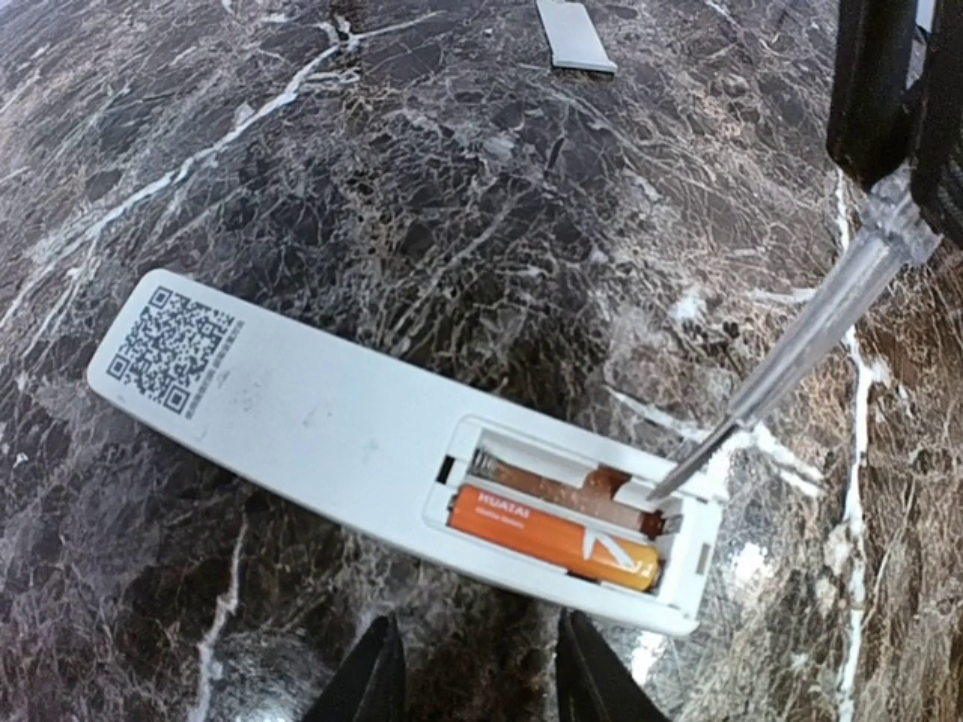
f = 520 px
Prompt: A person faces the camera. To push the QR code toward the battery at <596, 555>, which way should they slide it, their right or left?
Response: Left

Prompt: Does a tool sliding straight from the QR code to the battery at <596, 555> move toward the image's left edge?
Response: No

Prompt: Scanning this photo from bottom to top, which of the QR code or the battery at <596, 555> do you reach last?
Response: The QR code

Prompt: With image rows numbered from the top starting at zero, is the row number of the battery at <596, 555> larger than that of the QR code?
Response: Yes

